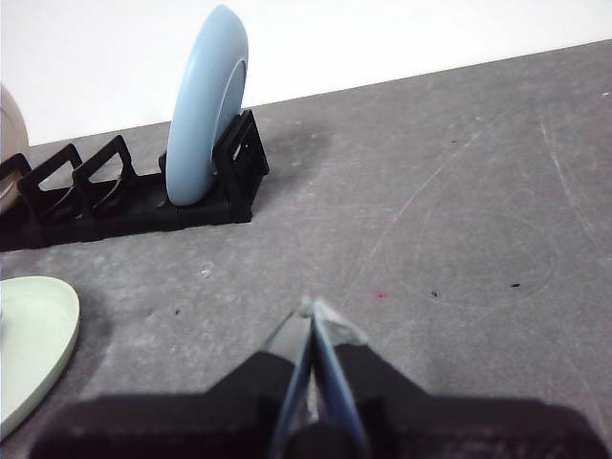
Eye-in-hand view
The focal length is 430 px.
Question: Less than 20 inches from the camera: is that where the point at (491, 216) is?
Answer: Yes

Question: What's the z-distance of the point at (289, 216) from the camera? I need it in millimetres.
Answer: 427

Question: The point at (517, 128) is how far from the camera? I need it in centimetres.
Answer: 47.9

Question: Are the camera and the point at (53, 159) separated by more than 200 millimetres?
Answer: Yes

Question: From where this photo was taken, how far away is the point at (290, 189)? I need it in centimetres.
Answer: 47.6

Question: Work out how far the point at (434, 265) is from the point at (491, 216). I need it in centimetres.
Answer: 7.6

